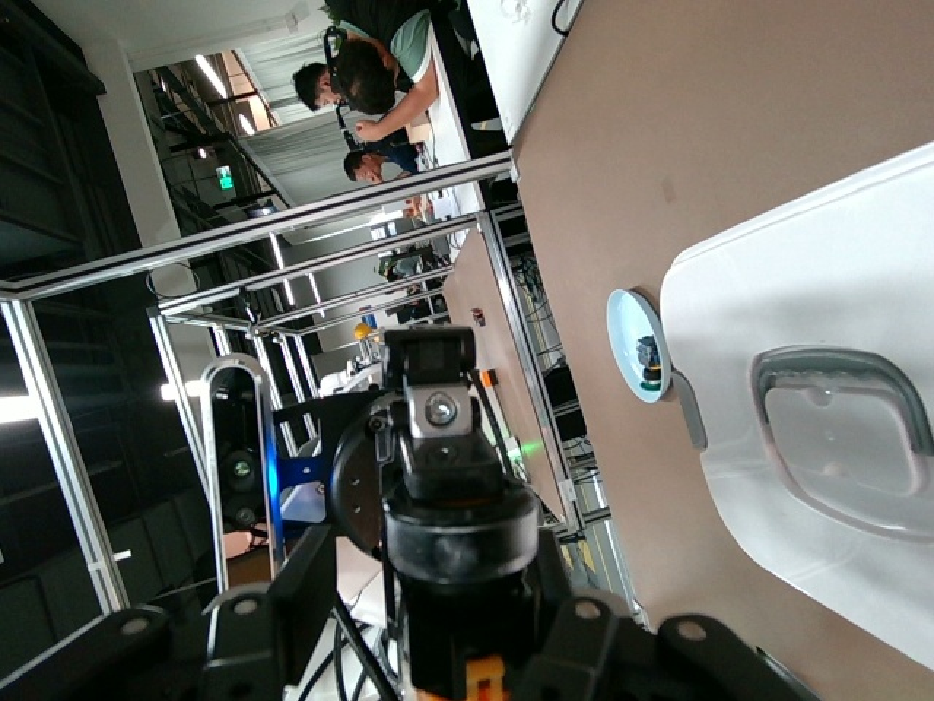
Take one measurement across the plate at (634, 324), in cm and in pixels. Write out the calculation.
Real size ≈ 17.8 cm
Edge pixels: (624, 291), (653, 402)
Size in pixels = √((653 - 624)² + (402 - 291)²) = 115 px
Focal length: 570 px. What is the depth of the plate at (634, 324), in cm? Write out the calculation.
Distance = focal length × real size / size in pixels = 570 × 17.8 / 115 = 88.2 cm
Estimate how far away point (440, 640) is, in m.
0.13
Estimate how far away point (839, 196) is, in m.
0.24
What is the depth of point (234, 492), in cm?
27.4
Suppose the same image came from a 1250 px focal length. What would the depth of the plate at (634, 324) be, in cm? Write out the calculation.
Distance = focal length × real size / size in pixels = 1250 × 17.8 / 115 = 193.5 cm
